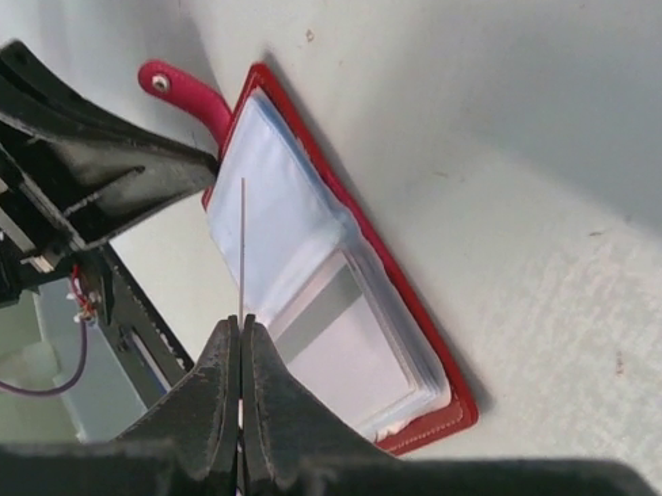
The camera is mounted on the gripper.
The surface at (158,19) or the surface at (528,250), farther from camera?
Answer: surface at (158,19)
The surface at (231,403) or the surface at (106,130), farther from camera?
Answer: surface at (106,130)
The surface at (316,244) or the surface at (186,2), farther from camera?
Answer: surface at (186,2)
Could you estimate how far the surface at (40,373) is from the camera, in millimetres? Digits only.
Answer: 911
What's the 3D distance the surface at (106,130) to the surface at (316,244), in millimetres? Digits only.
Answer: 123
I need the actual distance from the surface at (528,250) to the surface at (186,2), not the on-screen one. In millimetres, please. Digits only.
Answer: 203
